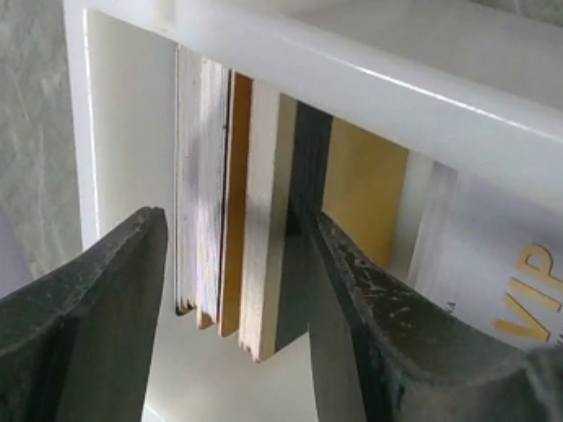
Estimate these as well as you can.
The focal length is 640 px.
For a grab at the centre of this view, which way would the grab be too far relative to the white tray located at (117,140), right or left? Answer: right
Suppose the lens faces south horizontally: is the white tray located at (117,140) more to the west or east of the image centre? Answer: east
